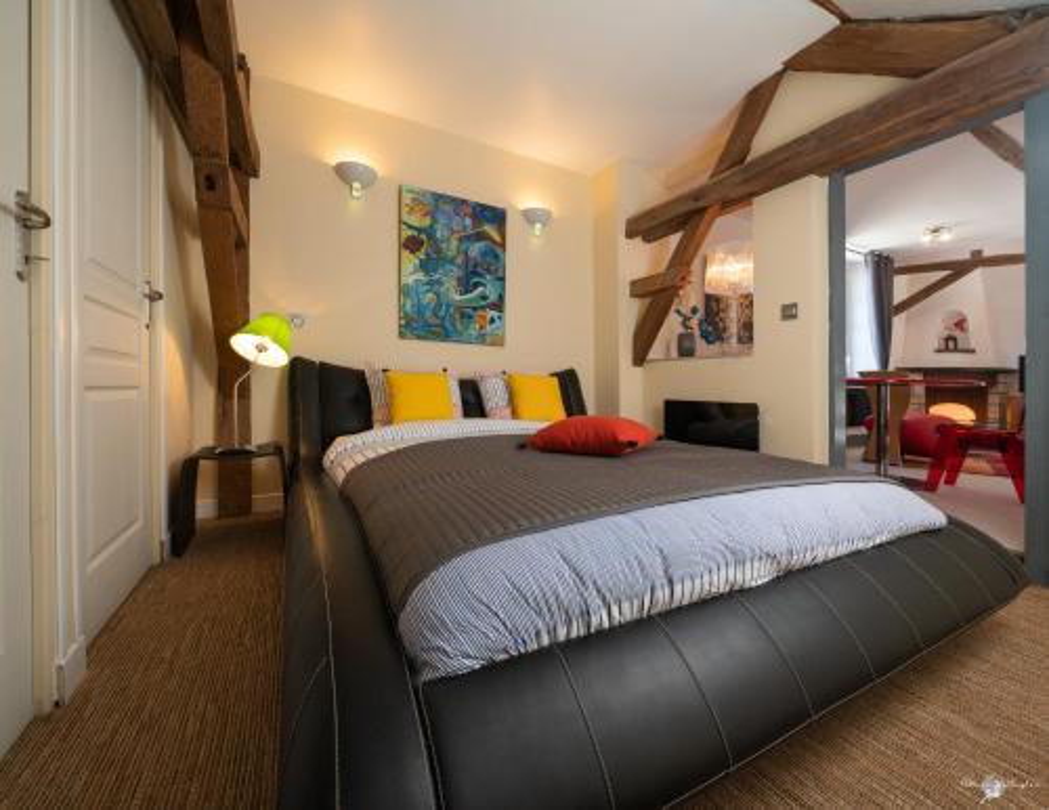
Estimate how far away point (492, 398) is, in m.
2.88
